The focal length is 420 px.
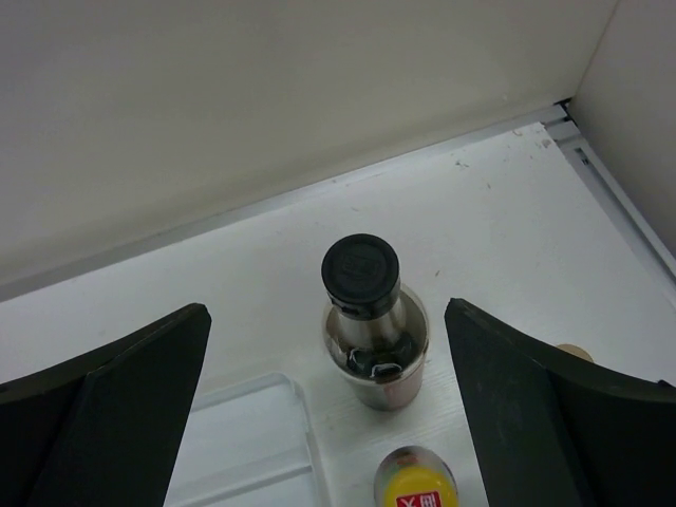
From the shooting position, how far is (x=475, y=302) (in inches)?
15.90

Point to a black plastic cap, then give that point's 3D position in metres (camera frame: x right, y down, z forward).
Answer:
[360,273], at (0.008, 0.006, 0.161)

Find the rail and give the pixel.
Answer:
[607, 179]

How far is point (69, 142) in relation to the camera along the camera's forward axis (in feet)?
1.192

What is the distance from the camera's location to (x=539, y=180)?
0.454 meters

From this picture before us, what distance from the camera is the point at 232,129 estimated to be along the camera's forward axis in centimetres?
40.6

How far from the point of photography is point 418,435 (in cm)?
36.0

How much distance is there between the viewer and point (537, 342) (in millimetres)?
100

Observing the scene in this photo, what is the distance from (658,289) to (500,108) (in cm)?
25.7

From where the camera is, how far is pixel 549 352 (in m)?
0.093

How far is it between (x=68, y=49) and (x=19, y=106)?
2.70 inches

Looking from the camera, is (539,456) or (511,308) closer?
(539,456)

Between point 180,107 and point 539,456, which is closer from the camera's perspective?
point 539,456

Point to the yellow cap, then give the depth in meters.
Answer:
[418, 488], 0.177 meters

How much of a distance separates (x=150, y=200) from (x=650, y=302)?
516 millimetres

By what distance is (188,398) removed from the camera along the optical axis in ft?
0.423

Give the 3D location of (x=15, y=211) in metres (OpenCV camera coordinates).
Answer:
(-0.329, -0.046, 0.416)

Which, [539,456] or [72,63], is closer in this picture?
[539,456]

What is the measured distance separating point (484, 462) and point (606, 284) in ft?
1.172

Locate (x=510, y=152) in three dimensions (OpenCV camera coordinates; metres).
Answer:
(0.196, -0.120, 0.474)

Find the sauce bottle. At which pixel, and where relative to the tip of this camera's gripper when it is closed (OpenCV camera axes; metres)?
[375,364], offset (0.023, 0.036, 0.065)
